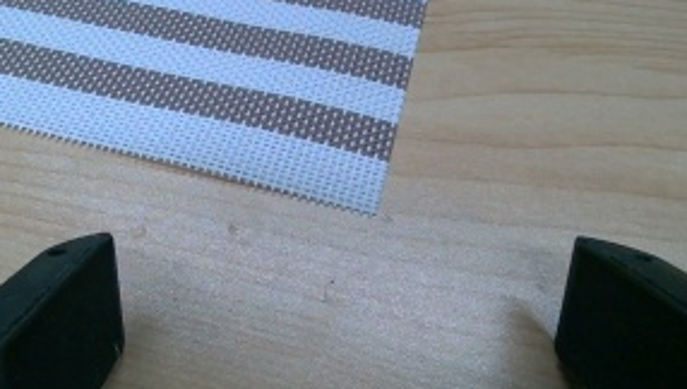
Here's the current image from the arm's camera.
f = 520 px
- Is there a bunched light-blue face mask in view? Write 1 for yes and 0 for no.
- 0
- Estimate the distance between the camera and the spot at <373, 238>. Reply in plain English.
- The spot at <373, 238> has a depth from the camera of 114 mm.
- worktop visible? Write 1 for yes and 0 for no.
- 1
